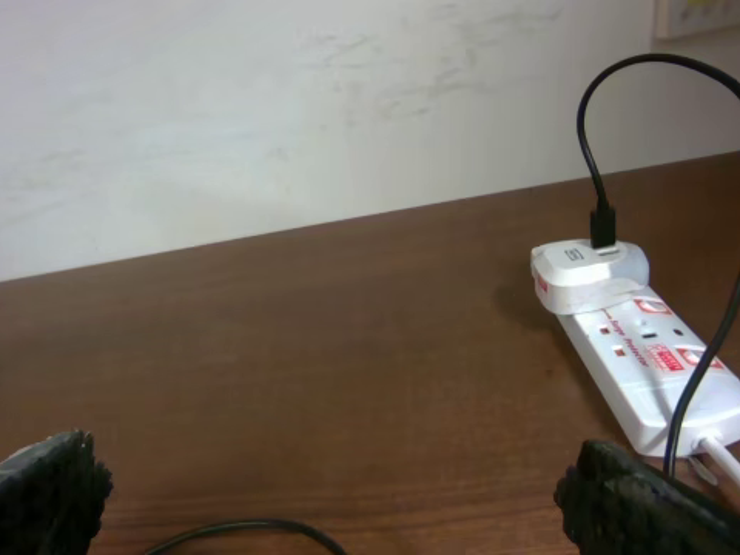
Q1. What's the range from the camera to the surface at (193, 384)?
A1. 39.6 centimeters

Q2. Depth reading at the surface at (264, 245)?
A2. 60.5 centimeters

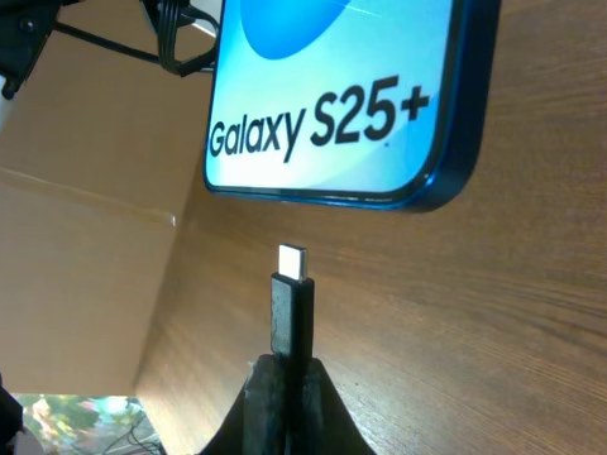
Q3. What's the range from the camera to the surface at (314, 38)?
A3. 7.0 centimeters

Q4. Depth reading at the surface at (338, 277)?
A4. 46.6 centimeters

